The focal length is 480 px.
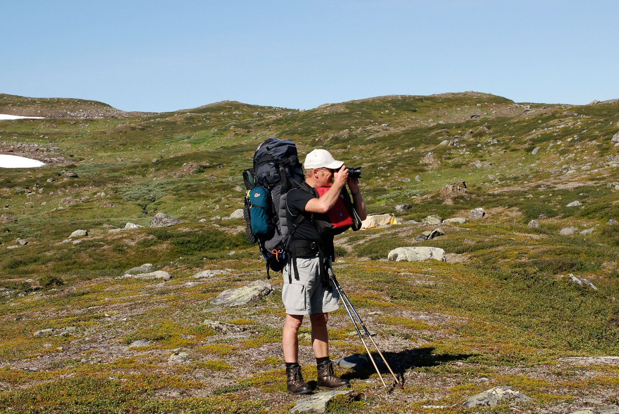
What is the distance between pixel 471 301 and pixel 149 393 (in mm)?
14670

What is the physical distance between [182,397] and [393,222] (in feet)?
137

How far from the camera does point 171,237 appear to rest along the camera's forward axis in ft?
163

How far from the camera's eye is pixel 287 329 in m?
9.11

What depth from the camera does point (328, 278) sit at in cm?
888

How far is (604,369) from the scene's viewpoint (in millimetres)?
10578

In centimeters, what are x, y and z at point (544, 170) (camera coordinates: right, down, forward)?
(3508, -547, 7184)

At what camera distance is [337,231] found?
28.6ft

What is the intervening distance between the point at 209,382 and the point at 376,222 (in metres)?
40.4

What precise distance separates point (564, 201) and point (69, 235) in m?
55.2

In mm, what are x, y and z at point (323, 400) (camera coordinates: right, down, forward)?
(250, 3480, 8621)

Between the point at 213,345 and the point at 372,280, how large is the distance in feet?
38.4

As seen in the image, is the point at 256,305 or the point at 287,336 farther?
the point at 256,305

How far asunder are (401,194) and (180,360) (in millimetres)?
58686

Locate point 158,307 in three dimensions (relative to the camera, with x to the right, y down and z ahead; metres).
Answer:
(-6.39, 4.30, 20.53)

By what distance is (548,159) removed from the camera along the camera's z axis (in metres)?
75.4

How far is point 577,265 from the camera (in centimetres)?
2365

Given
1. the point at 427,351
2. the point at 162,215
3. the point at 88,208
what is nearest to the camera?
the point at 427,351

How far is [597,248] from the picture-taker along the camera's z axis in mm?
28686

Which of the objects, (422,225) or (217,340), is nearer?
(217,340)

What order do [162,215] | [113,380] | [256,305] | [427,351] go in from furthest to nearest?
[162,215] > [256,305] > [427,351] > [113,380]

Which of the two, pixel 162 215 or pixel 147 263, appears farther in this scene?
pixel 162 215

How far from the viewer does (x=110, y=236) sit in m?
50.9
